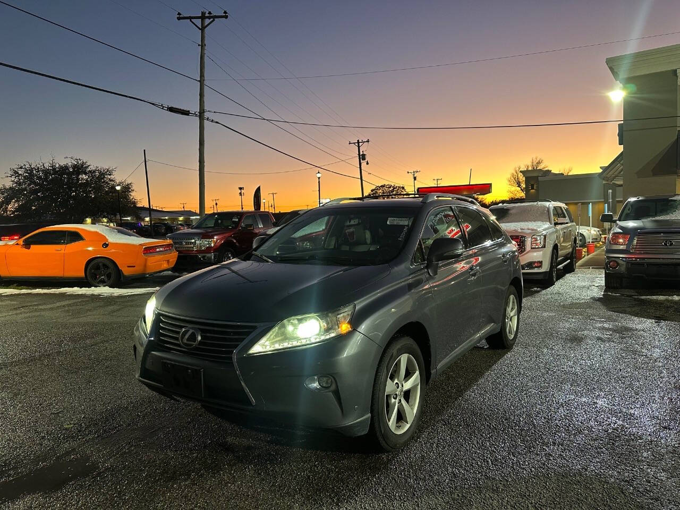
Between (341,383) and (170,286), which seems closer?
(341,383)

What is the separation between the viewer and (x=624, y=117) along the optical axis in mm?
23125

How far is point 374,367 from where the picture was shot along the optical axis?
282cm

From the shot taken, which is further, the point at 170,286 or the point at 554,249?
the point at 554,249

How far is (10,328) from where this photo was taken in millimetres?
6879

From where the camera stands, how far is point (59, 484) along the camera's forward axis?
2725 mm

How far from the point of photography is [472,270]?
4.20 meters

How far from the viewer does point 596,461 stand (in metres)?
2.91

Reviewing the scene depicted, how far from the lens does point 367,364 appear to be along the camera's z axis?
9.07 ft

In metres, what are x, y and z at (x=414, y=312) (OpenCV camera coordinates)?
(0.49, 0.38, 3.20)

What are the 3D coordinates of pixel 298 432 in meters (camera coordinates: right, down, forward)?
(-0.28, 1.20, 3.24)

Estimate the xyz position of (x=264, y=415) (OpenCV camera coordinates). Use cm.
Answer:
(-42, 90, 270)

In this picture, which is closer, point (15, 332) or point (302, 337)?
point (302, 337)

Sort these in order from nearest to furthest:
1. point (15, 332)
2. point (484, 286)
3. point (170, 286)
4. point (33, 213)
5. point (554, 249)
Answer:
point (170, 286), point (484, 286), point (15, 332), point (554, 249), point (33, 213)

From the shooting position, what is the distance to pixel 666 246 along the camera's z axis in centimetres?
811

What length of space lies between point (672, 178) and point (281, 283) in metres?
24.6

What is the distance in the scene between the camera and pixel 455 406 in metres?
3.78

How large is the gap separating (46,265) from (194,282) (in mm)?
9207

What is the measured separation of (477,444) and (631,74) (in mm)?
25429

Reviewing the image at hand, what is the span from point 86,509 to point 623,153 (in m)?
26.8

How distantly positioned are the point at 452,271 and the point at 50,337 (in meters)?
5.37

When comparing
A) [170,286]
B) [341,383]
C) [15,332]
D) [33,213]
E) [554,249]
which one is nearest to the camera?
[341,383]

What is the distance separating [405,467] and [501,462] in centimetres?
58
